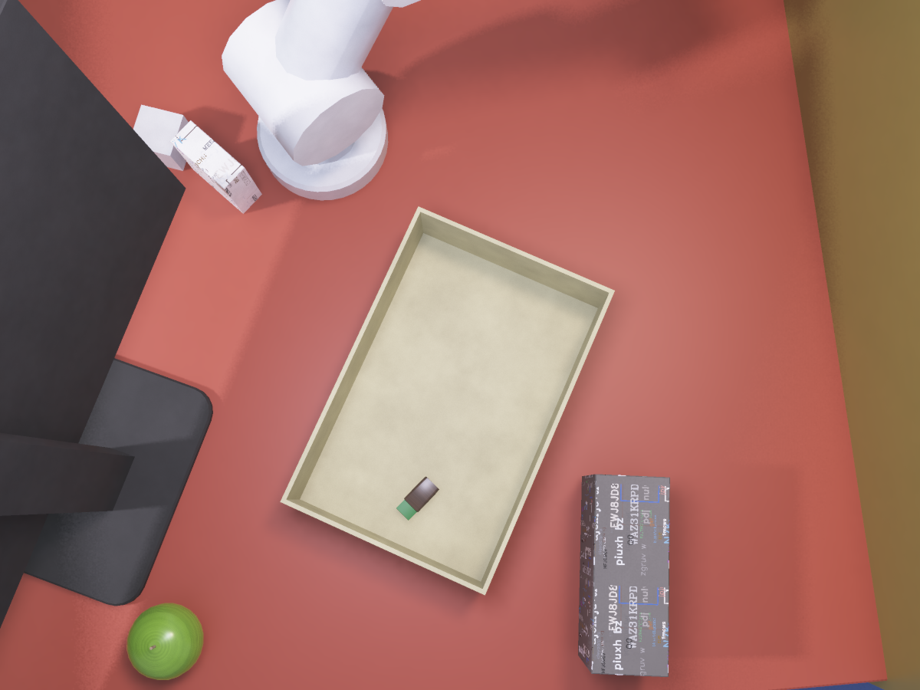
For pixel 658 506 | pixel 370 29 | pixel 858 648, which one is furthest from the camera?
pixel 858 648

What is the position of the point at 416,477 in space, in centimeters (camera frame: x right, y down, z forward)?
(-4.2, 12.9, 91.1)

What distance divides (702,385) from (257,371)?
44.3 cm

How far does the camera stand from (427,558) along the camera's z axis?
34.86 inches

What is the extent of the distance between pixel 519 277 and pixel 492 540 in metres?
0.262

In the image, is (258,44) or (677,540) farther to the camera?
(677,540)

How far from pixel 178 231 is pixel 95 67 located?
0.665 feet

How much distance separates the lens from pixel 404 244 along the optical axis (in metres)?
0.874

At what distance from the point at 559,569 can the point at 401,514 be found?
0.161 meters

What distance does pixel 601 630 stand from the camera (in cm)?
79.9

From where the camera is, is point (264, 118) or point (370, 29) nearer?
point (370, 29)

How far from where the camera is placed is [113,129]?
2.298ft

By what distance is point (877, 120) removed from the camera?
80.9 cm

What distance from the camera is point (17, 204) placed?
612 mm

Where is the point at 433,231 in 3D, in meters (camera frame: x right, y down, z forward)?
(-0.026, -0.113, 0.926)

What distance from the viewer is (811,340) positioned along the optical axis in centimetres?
93.5

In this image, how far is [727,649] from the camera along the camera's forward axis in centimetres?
88.8
